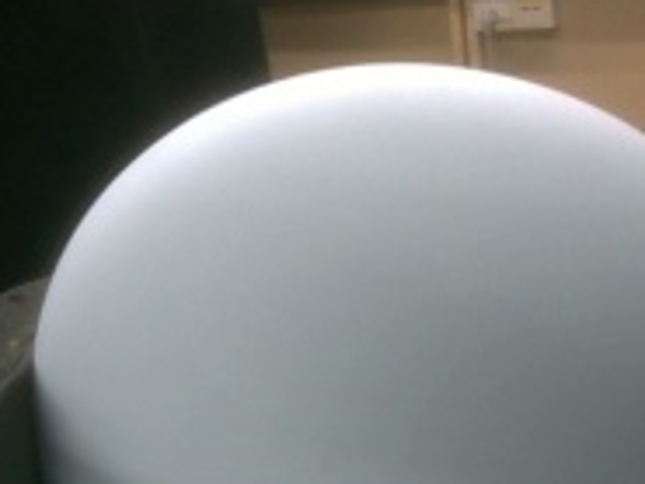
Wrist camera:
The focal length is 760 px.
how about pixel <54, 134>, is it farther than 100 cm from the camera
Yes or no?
Yes
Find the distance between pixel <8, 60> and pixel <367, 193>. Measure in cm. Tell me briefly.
From pixel <8, 60> to pixel <367, 193> it is 139.5 cm.
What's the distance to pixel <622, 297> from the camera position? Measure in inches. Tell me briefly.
Relative to the camera, pixel <622, 297> sits at a depth of 2.7 in.
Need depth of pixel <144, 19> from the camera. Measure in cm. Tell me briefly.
Seen from the camera, pixel <144, 19> lies at a depth of 140.1 cm.
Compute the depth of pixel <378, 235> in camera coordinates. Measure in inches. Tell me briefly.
Pixel <378, 235> is at a depth of 2.7 in.
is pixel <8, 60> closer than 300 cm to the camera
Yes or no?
Yes
